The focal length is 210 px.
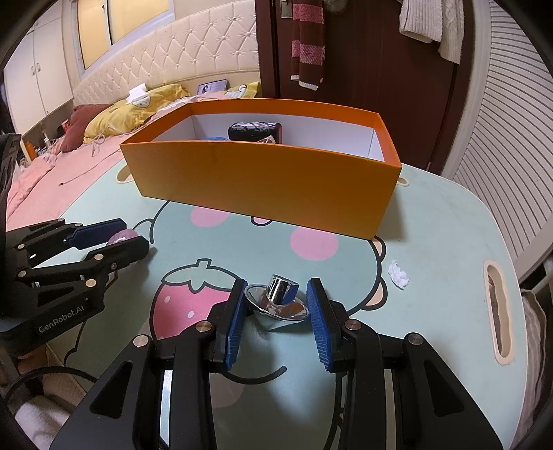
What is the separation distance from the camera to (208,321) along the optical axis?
0.079m

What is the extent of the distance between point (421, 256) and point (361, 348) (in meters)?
0.118

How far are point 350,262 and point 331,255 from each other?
1.4 cm

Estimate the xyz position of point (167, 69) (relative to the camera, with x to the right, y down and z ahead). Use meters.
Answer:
(-0.529, -0.796, 0.716)

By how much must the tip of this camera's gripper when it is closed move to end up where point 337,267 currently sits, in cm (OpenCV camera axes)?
(4.1, -1.2, 1.0)

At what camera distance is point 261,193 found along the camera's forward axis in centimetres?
15.5

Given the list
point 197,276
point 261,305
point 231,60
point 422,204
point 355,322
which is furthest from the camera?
point 231,60

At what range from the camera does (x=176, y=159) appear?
0.483 feet

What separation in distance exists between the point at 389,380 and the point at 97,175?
0.727 metres

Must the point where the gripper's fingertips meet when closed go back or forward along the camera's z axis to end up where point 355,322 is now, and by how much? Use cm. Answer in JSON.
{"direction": "back", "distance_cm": 5.1}

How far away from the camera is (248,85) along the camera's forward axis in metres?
0.698

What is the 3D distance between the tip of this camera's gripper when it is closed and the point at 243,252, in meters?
0.038

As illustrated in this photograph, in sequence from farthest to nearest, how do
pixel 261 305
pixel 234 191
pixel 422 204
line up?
pixel 422 204
pixel 234 191
pixel 261 305

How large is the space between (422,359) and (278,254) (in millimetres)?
113

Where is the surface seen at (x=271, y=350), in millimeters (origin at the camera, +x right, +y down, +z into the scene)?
(-2, 65, 104)

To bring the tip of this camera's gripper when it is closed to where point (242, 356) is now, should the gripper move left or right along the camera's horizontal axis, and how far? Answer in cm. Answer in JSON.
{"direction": "left", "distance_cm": 1.9}

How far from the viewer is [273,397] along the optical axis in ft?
0.281

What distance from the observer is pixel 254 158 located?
0.133 meters

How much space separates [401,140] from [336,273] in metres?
0.803

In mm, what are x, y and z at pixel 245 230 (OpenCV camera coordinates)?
(-23, -1, 165)

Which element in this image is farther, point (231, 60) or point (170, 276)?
point (231, 60)

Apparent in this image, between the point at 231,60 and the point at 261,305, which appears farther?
the point at 231,60

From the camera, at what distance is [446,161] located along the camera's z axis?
24.61 inches

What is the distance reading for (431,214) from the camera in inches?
6.70

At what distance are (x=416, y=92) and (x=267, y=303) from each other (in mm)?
834

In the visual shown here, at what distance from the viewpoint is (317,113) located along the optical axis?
8.18 inches

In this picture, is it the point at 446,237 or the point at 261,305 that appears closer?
the point at 261,305
